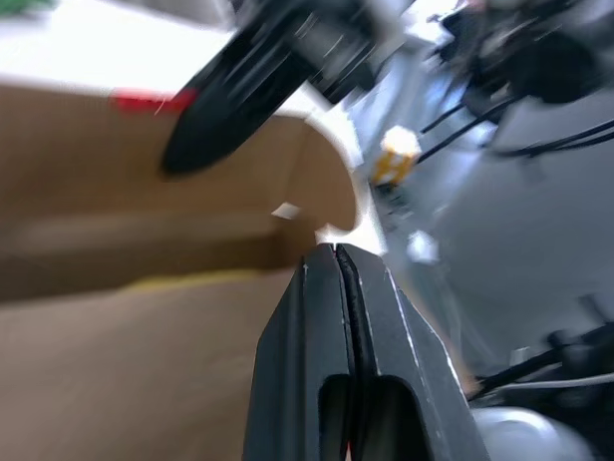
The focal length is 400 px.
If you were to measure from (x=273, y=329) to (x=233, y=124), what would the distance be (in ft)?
0.410

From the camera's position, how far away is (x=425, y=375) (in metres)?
0.058

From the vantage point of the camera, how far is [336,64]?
5.83 inches

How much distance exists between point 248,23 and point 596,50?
0.704 feet

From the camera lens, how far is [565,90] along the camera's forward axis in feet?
0.814

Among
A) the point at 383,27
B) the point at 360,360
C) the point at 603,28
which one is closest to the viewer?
the point at 360,360

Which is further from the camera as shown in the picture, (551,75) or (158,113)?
(551,75)

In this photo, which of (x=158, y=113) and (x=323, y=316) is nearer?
(x=323, y=316)

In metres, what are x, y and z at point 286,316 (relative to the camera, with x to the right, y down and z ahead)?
(-0.004, 0.015, 0.067)

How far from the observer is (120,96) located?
0.545 feet

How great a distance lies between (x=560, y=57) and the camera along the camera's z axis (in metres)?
0.247

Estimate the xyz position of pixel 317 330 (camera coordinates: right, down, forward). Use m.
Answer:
(0.002, 0.016, 0.062)

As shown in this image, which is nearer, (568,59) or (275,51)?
(275,51)

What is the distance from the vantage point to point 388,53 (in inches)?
6.11

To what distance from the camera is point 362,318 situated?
6.5 cm

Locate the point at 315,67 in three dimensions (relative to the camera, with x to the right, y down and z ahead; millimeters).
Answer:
(3, -62, 149)

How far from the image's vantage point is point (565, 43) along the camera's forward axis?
244 mm

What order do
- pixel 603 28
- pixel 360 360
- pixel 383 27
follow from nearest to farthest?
1. pixel 360 360
2. pixel 383 27
3. pixel 603 28

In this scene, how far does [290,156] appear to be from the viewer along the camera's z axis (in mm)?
238

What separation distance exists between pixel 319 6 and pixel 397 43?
0.034 m

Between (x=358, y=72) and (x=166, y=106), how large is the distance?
0.085 metres

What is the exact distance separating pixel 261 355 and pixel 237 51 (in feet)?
0.450

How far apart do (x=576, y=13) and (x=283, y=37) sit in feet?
0.696
